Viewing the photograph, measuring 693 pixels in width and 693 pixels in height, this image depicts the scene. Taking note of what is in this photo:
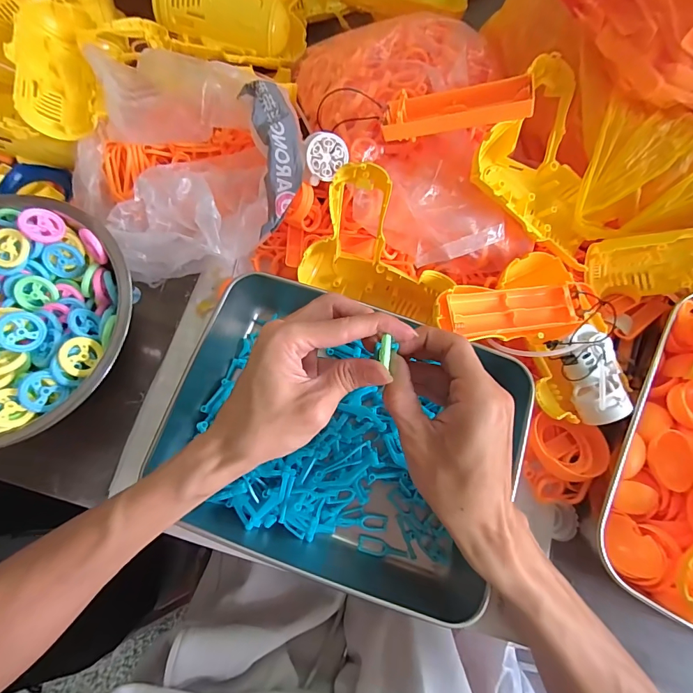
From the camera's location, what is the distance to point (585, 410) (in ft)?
0.985

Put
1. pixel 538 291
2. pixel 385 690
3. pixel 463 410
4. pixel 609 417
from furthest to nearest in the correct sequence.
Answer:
pixel 385 690 > pixel 538 291 > pixel 609 417 > pixel 463 410

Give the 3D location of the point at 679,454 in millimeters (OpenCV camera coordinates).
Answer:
(245, 79, 291)

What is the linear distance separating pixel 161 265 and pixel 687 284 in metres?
0.441

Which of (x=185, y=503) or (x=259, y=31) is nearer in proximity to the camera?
(x=185, y=503)

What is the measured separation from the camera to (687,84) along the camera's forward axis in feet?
0.857

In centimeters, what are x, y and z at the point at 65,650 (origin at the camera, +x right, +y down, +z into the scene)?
(-35.3, 38.1, 49.7)

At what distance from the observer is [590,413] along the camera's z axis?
0.298 m

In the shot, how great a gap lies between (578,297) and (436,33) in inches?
10.10

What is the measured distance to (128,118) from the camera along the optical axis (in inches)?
13.78

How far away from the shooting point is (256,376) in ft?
0.737

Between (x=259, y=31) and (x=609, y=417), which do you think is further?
(x=259, y=31)

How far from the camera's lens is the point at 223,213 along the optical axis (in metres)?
0.347

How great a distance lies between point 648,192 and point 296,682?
0.509 meters

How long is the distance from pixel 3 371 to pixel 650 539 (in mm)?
486

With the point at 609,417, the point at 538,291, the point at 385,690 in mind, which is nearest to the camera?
the point at 609,417

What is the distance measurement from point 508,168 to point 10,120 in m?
0.425

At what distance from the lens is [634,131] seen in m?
0.288

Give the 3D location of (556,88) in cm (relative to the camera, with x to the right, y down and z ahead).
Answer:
(16.7, -20.5, 31.3)

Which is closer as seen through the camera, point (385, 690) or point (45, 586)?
point (45, 586)

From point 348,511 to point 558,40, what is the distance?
405 millimetres

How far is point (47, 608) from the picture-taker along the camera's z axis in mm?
228

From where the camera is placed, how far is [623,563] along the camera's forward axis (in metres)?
0.284
